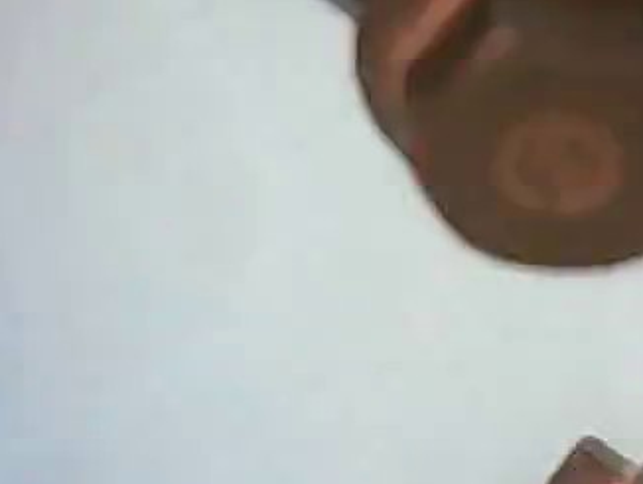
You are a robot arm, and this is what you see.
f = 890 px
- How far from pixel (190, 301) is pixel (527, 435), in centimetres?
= 10
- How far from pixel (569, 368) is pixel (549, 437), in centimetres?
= 2
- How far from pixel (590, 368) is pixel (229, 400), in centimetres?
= 10
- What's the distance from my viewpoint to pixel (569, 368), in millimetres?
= 248
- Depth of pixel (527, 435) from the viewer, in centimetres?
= 24
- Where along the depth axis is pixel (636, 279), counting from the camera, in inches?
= 10
